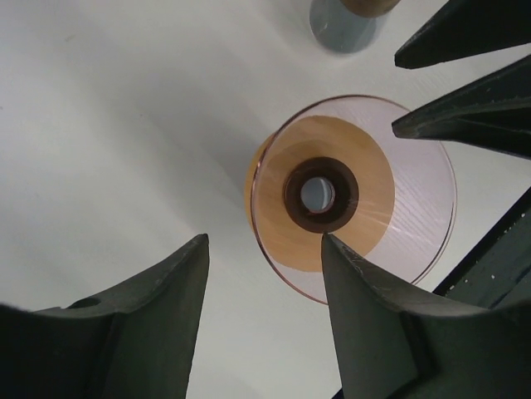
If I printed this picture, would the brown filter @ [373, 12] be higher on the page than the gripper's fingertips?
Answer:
yes
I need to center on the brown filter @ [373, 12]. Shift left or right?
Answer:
right
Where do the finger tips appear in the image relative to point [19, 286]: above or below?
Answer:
above
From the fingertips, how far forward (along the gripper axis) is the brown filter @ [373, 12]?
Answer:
25.9 centimeters
